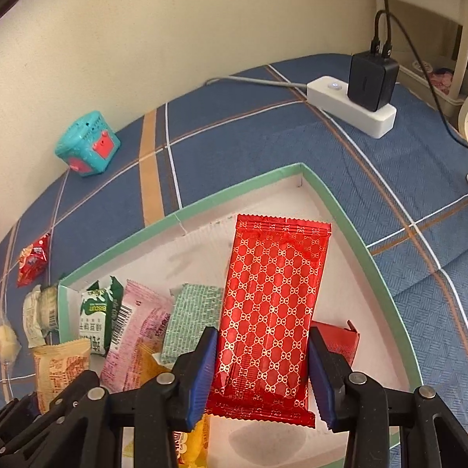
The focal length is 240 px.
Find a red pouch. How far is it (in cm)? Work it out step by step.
Location: (278, 256)
Edges: (222, 313), (309, 323)
Size in the image = √((309 - 222)² + (323 - 313)²) = 88 px
Actual size ≈ 4.2 cm
Distance = focal length · actual size / size in the image = 240 · 4.2 / 88 = 11.5 cm
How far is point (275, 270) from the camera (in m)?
0.120
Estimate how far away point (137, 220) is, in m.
0.243
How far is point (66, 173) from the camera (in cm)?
34.3
